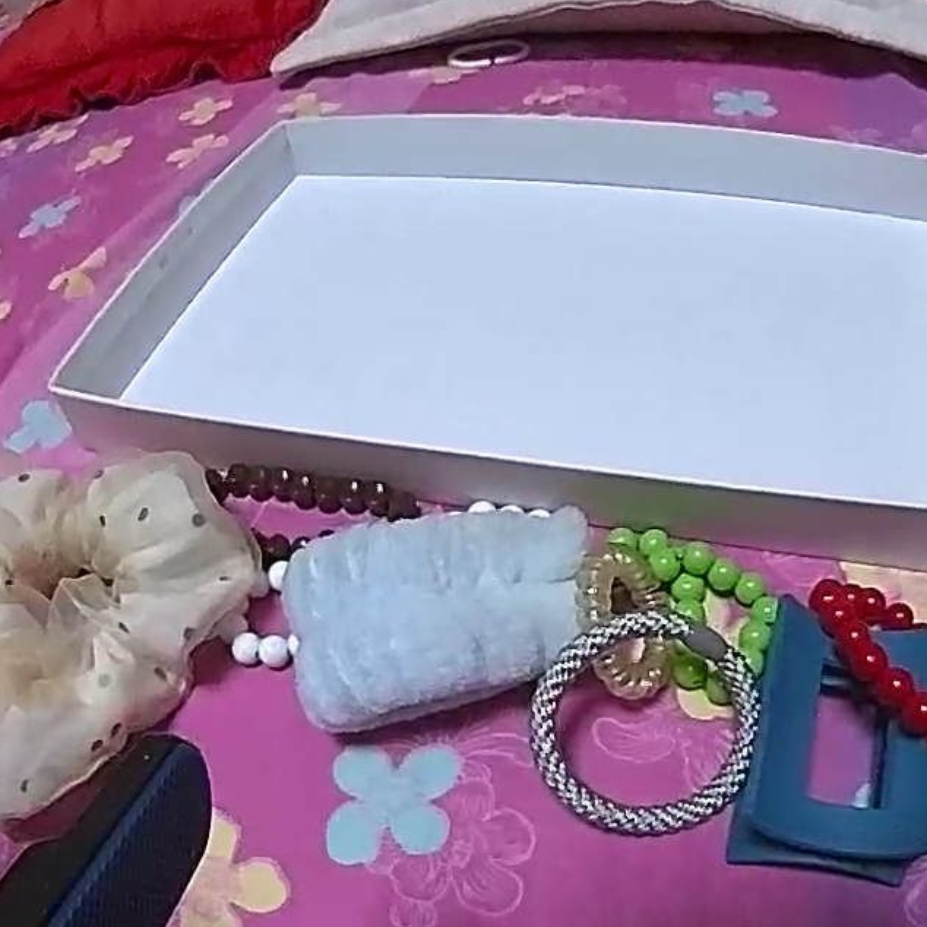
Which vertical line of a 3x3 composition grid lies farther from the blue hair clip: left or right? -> Left.
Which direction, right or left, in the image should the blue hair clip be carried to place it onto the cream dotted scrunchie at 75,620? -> Left.
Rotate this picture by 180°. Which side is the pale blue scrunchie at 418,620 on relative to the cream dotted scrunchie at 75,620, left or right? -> Left.
